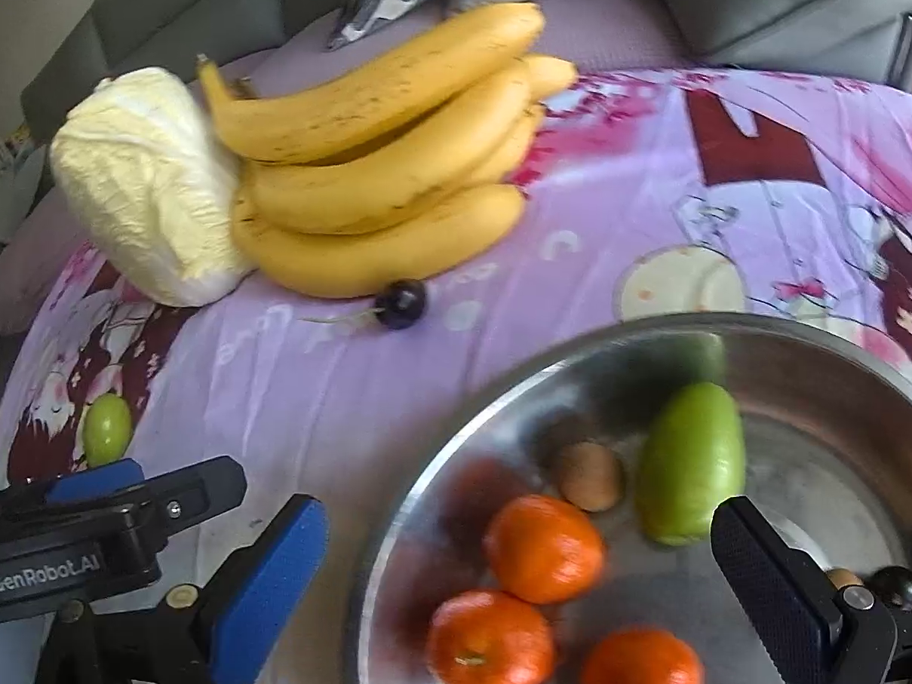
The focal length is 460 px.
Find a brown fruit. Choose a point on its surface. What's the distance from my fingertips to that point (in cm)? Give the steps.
Where the fingertips would meet: at (519, 489), depth ~ 12.9 cm
Brown fruit: at (588, 476), depth ~ 14.7 cm
Ahead = object depth - fingertip depth = 14.7 - 12.9 = 1.8 cm
Right of the fingertips ~ 2.3 cm
Down from the fingertips ~ 0.1 cm
Total distance = sqrt(ahead**2 + right**2 + down**2) = sqrt(1.8**2 + 2.3**2 + 0.1**2) = 2.9 cm
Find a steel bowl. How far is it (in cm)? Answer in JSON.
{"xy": [884, 459], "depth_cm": 13.0}
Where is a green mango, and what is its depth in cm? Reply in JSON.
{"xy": [692, 461], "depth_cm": 13.1}
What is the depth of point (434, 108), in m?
0.204
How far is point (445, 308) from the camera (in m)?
0.217
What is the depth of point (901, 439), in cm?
12.4
